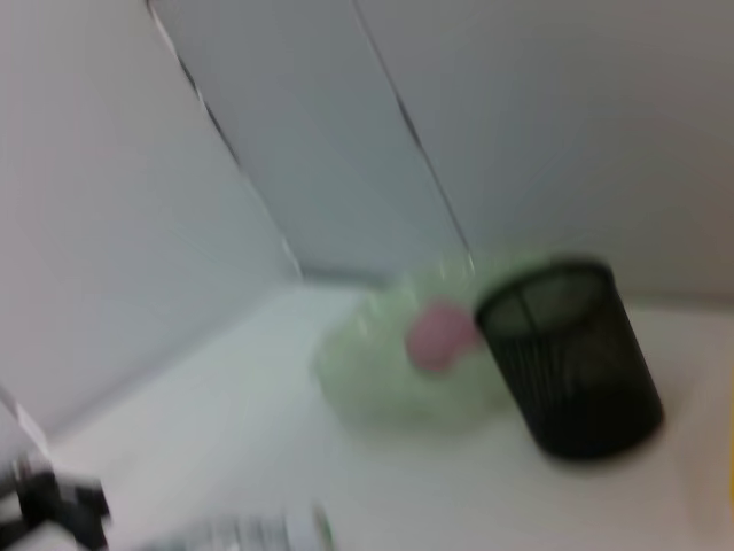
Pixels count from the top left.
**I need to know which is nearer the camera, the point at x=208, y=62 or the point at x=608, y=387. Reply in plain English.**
Of the point at x=208, y=62 and the point at x=608, y=387, nearest the camera position is the point at x=608, y=387.

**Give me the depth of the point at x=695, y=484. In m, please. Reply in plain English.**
The point at x=695, y=484 sits 0.361 m from the camera.

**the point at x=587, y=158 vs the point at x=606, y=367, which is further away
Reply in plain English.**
Out of the point at x=587, y=158 and the point at x=606, y=367, the one further from the camera is the point at x=587, y=158.

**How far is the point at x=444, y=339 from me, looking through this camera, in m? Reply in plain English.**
From the viewpoint of this photo, the point at x=444, y=339 is 0.552 m away.

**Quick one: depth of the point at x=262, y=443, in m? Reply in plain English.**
The point at x=262, y=443 sits 0.605 m from the camera.

